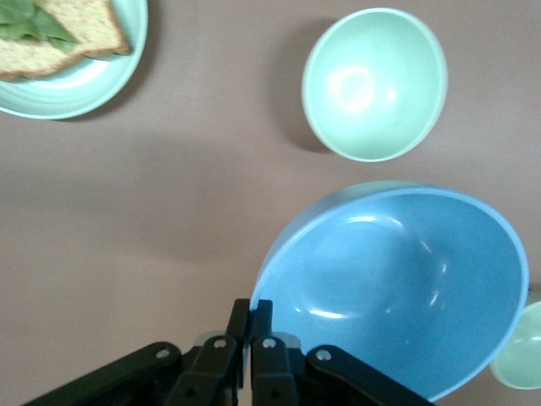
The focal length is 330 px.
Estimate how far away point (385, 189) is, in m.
0.133
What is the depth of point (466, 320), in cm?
17.5
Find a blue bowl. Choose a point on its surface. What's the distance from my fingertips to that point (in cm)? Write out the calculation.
Where the fingertips would meet: at (252, 330), depth ≈ 16.4 cm
Blue bowl: at (402, 274), depth ≈ 19.9 cm
Forward = object depth − fingertip depth = 19.9 − 16.4 = 3.5 cm
Right of the fingertips ≈ 8.9 cm
Down from the fingertips ≈ -2.1 cm
Distance = √(forward² + right² + down²) = √(3.5² + 8.9² + (-2.1)²) = 9.8 cm
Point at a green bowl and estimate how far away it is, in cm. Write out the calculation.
Pixel: (374, 79)
Edges: (303, 84), (446, 84)
Span in the image = 446 − 303 = 143 px
Physical span ≈ 13.6 cm
Depth = focal length × physical span / span in the image = 330 × 13.6 / 143 = 31.4 cm
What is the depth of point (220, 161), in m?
0.357
